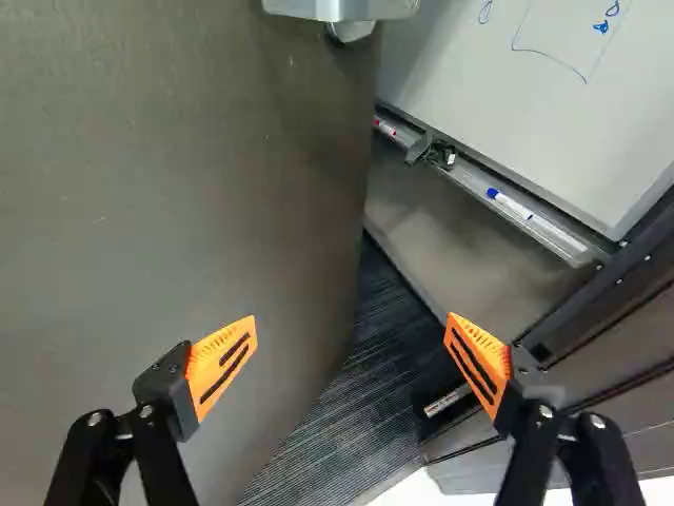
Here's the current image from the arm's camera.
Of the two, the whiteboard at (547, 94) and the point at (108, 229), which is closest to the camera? the point at (108, 229)
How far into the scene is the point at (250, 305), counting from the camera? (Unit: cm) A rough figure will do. 34 centimetres
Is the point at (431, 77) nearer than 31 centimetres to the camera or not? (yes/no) no
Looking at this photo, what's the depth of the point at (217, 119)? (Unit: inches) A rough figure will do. 8 inches
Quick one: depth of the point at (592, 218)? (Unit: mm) 473 millimetres
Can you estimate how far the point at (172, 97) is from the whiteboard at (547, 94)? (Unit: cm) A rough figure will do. 62 centimetres
